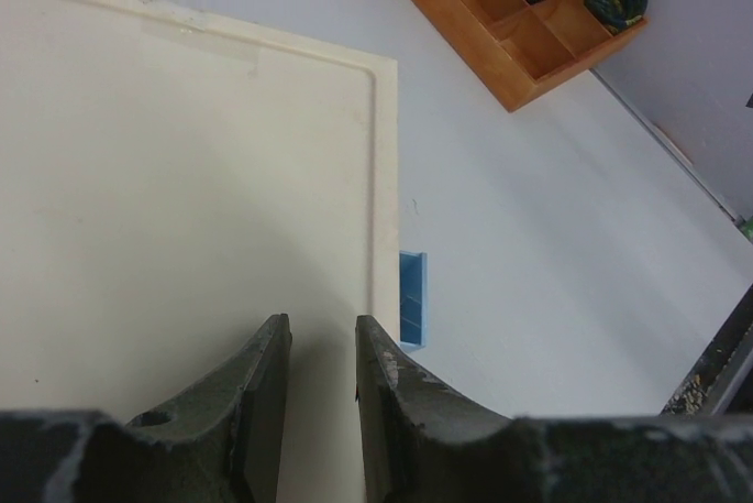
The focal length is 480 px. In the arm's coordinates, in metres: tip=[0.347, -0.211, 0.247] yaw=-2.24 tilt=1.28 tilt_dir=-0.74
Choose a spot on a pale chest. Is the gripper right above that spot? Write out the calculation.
Pale chest: pixel (128, 197)
Spot straight below the gripper: (313, 332)
Error right in the image ≈ -0.064 m
Error up in the image ≈ 0.042 m
Image right, in the arm's axes = (cos(yaw), sin(yaw)) = (cos(-2.24), sin(-2.24)) = (-0.620, -0.784)
Image up, in the arm's axes = (-sin(yaw), cos(yaw)) = (0.784, -0.620)
Move = error right × image right + error up × image up = -0.064 × (-0.620, -0.784) + 0.042 × (0.784, -0.620) = (0.073, 0.024) m
Goal = tip + move = (0.347, -0.211) + (0.073, 0.024) = (0.420, -0.187) m
Length of the move = √(0.073² + 0.024²) = 0.077 m
Lined up (within 0.02 m)? 0.077 ≥ 0.02, so no
